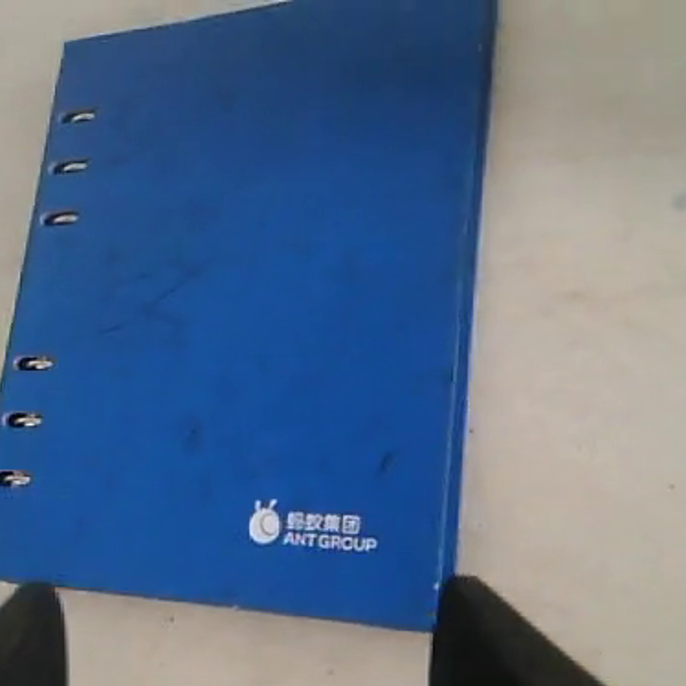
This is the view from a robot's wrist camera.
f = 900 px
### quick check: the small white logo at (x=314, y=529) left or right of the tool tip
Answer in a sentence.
To center on the small white logo at (x=314, y=529), the arm must translate right.

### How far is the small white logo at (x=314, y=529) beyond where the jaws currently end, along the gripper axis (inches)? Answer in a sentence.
In the pointing direction, the distance still to close between the jaws and the small white logo at (x=314, y=529) is 4.2 in.

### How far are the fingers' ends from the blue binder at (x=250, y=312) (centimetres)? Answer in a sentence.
From the end effector fingertips to the blue binder at (x=250, y=312) it is 15.4 cm.

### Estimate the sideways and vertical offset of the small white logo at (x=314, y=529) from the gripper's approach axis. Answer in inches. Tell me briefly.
The gripper should go 0.8 in right and 1.6 in down.

